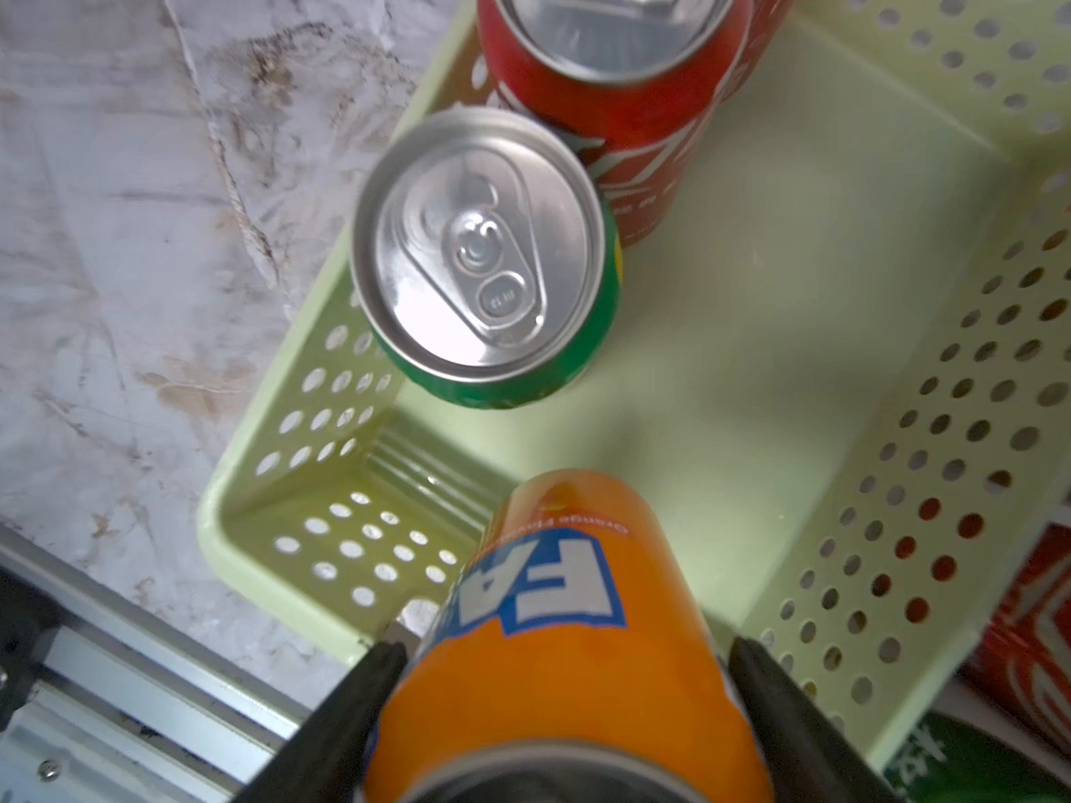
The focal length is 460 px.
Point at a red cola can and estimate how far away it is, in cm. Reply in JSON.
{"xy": [620, 72], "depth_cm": 9.6}
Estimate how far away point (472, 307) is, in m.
0.098
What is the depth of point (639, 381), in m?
0.211
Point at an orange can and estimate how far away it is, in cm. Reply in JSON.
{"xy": [580, 655], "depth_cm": 6.1}
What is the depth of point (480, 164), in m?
0.098
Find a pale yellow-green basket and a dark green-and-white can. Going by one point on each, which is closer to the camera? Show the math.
Pale yellow-green basket: at (910, 281), depth ≈ 20.5 cm
Dark green-and-white can: at (484, 239), depth ≈ 9.8 cm
Comparison: 9.8 < 20.5
Closer: dark green-and-white can
